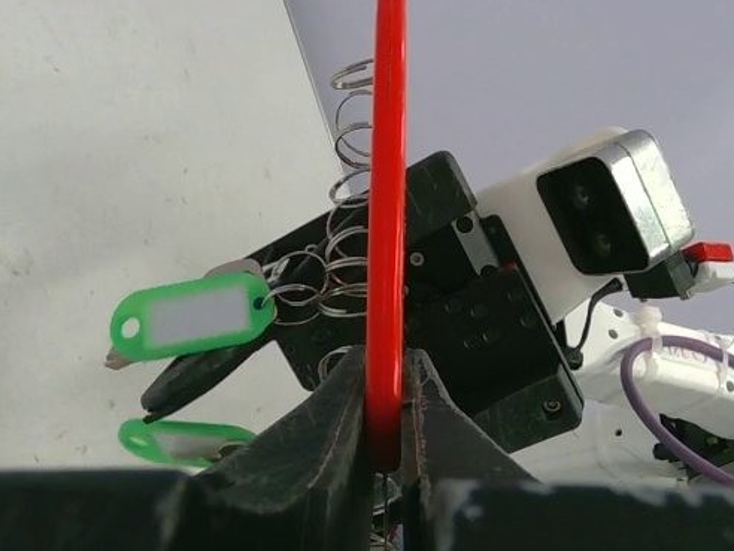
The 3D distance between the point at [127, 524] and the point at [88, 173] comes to 492 millimetres.
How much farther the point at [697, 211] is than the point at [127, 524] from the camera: 771 millimetres.
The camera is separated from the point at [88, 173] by 479 millimetres.
